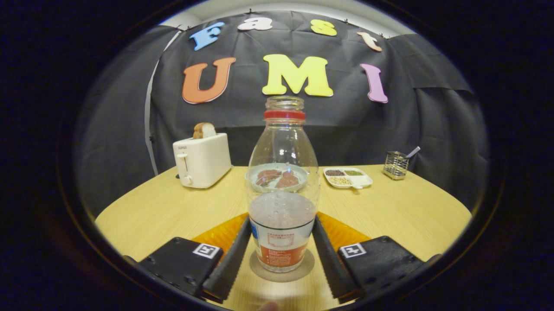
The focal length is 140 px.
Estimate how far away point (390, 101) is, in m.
0.600
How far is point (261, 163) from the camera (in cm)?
10.2
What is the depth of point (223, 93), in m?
0.549
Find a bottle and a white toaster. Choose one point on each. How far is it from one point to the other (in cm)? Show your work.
Bottle: at (281, 174), depth: about 9.8 cm
White toaster: at (202, 159), depth: about 32.9 cm
Difference in the image plane: about 20.5 cm
Depth difference = 32.9 - 9.8 = 23.1 cm
Straight-line distance = sqrt(difference in the image plane^2 + depth difference^2) = sqrt(20.5^2 + 23.1^2) = 30.9 cm
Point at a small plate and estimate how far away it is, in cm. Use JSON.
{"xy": [360, 180], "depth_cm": 37.6}
